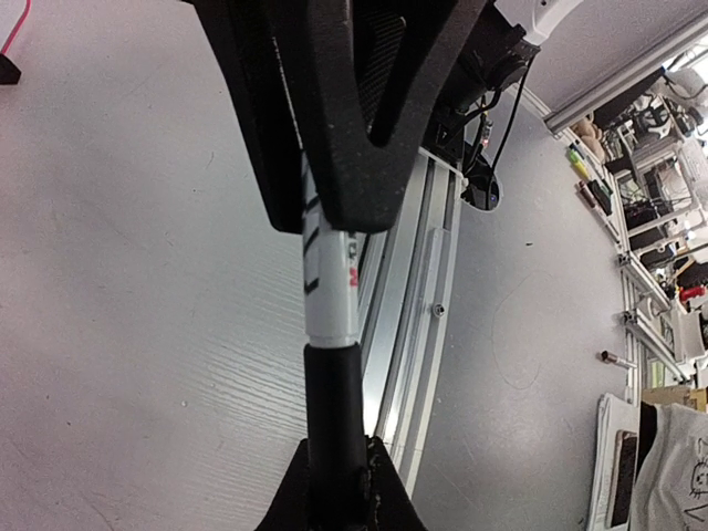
<question>Does the camera see the spot at pixel <652, 113> from a shorter distance than the spot at pixel <165, 489>?</question>
<answer>Nope</answer>
<question>Camera-to-spot at pixel <68, 232> range in mm?</question>
<answer>Estimated at 214 millimeters.</answer>
<question>So how far away from us is the spot at pixel <146, 306> in this picture in mm?</question>
<answer>It's about 228 millimeters away.</answer>
<question>how far is the spot at pixel <438, 391> from the spot at pixel <652, 113> in real life
I need it in mm.</question>
<answer>The distance is about 4097 millimeters.</answer>
<question>Of the spot at pixel <438, 391> and the spot at pixel <490, 248>, which has the smaller depth?</question>
<answer>Looks like the spot at pixel <438, 391>.</answer>
<question>How far does the camera sit from the spot at pixel <469, 69> in mm?</question>
<answer>Close to 359 millimeters.</answer>
